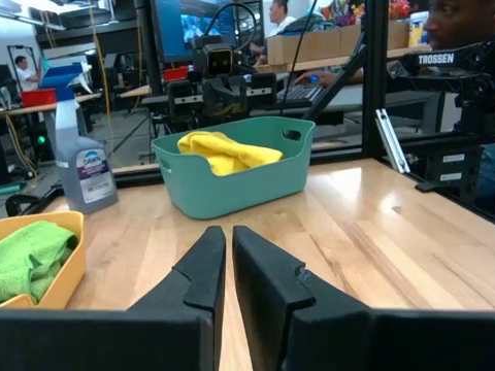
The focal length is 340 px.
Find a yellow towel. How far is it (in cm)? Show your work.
Pixel: (231, 156)
Edges: (180, 141), (257, 166)
Size in pixels = √((257 - 180)² + (166 - 141)²) = 81 px
Physical size ≈ 14.9 cm
Distance from the camera = focal length × physical size / size in pixels = 340 × 14.9 / 81 = 62.5 cm
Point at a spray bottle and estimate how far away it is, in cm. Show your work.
Pixel: (85, 170)
Edges: (56, 67), (95, 211)
Size in pixels = √((95 - 56)² + (211 - 67)²) = 149 px
Physical size ≈ 28.4 cm
Distance from the camera = focal length × physical size / size in pixels = 340 × 28.4 / 149 = 64.8 cm
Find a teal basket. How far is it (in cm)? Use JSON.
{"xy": [208, 195], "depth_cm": 54.4}
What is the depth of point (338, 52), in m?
2.398
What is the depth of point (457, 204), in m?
0.505
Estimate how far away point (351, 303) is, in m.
0.061
